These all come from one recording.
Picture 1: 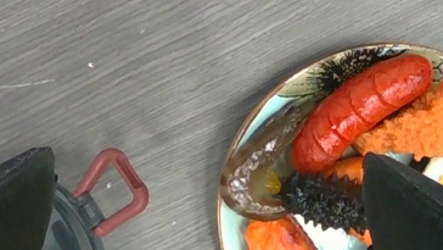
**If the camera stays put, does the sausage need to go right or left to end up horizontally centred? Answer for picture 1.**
left

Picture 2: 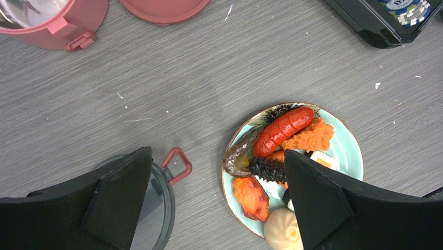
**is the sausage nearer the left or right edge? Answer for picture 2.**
right

